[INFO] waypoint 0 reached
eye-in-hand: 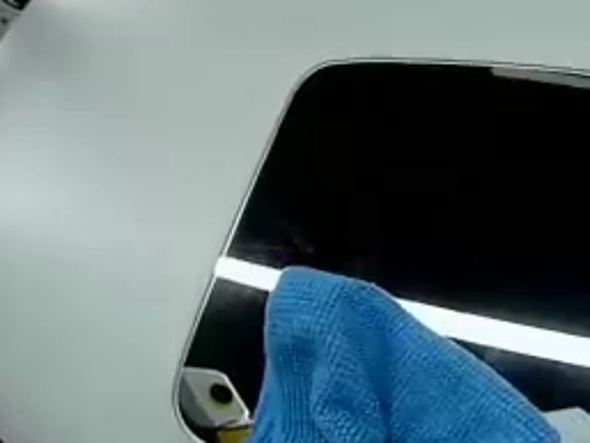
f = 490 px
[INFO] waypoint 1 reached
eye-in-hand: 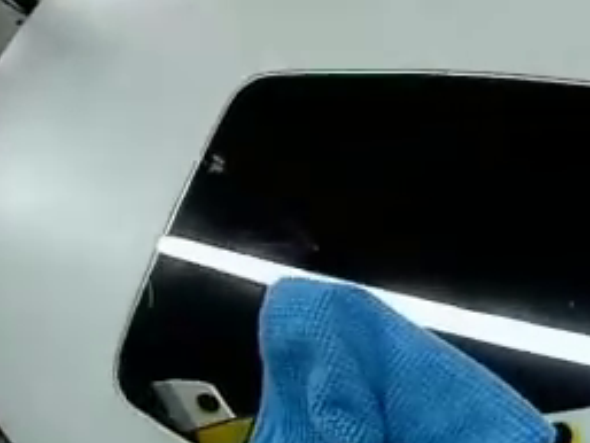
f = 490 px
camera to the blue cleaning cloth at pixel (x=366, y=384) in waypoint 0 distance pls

111 millimeters

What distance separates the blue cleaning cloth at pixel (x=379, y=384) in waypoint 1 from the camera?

112 millimeters

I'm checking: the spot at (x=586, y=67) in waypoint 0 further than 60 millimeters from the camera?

yes

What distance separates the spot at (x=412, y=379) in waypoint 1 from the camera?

109 millimeters

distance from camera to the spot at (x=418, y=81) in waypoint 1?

180 millimeters

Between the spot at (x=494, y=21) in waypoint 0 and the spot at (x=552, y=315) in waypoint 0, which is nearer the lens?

the spot at (x=552, y=315) in waypoint 0

